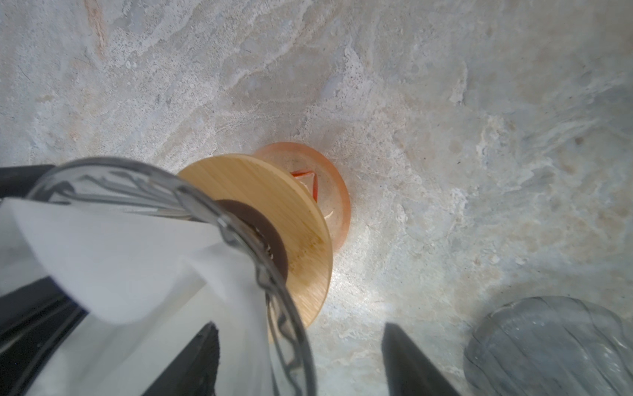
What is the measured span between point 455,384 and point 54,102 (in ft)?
1.549

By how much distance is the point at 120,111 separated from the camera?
235mm

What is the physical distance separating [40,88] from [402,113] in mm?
366

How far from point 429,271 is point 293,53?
0.646 ft

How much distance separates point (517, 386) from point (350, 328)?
11.8 centimetres

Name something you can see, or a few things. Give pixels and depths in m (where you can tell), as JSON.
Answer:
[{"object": "wooden collar", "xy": [271, 195], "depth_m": 0.116}, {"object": "white coffee filter", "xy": [117, 249]}, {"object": "clear glass pitcher", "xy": [555, 358]}, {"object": "clear glass dripper", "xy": [233, 226]}]

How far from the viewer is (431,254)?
20.9 cm

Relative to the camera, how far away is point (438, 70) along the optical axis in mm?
178

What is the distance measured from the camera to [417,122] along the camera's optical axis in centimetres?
18.8

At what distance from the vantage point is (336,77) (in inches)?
7.53

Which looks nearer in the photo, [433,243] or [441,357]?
[433,243]

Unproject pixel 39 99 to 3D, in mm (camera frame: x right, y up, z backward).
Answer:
(-300, 100, -251)

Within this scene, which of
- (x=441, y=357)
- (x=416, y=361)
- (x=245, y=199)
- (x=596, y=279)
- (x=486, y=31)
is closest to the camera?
(x=416, y=361)

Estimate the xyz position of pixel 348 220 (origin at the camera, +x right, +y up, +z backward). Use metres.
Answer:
(0.024, -0.016, -0.202)

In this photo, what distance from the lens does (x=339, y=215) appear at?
20.2 centimetres

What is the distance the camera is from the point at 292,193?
0.379 ft

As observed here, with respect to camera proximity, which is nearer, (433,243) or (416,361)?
(416,361)

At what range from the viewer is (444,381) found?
6.8 cm
